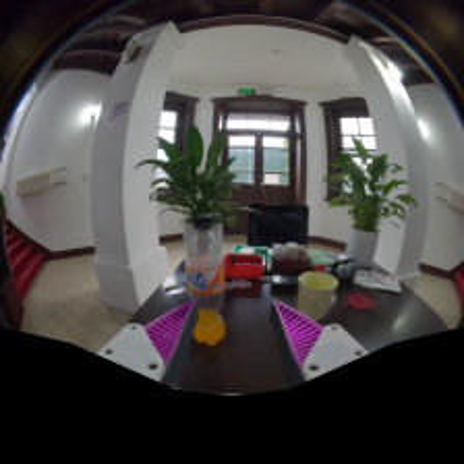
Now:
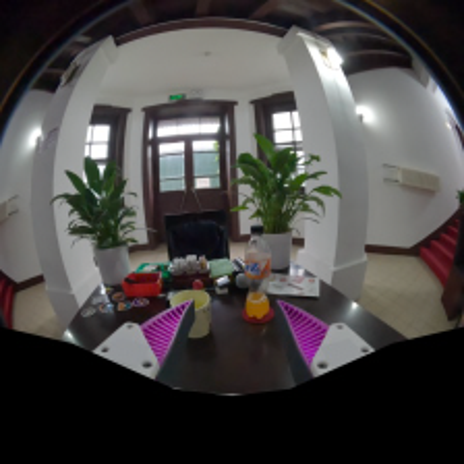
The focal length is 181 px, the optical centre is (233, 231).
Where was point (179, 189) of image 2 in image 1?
[247, 182]
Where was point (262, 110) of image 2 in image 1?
[330, 114]
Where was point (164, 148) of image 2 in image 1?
[234, 140]
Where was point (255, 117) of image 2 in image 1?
[325, 119]
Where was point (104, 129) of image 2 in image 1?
[171, 115]
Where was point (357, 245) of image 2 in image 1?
[414, 259]
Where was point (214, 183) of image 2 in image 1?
[282, 180]
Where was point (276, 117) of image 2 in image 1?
[344, 121]
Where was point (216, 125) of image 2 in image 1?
[286, 123]
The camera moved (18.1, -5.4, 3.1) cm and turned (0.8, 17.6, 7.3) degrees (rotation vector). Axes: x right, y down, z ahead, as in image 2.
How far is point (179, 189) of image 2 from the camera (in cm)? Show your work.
Same point in image 1: (247, 182)
Lens distortion: small
Without the rotation = (247, 182) rotated by (-0.8, -17.6, -7.3) degrees = (184, 186)
Shift in x = 184 - 179 = 5 px, too small to triangulate
Depth by eye ≈ 366.6 cm
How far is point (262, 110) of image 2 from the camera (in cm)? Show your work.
Same point in image 1: (330, 114)
Lens distortion: too large to triangulate
Depth by eye ≈ 314.8 cm
